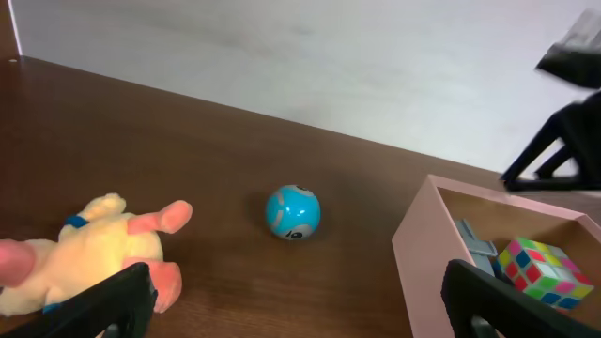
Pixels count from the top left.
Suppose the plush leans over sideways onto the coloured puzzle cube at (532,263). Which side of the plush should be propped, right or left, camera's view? right
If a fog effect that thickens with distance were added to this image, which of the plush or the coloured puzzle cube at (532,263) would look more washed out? the coloured puzzle cube
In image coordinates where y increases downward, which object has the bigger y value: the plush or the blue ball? the plush
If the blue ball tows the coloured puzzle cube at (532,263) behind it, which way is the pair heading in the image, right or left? left
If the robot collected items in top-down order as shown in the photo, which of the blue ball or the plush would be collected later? the plush
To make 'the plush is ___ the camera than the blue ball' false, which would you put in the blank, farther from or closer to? farther from
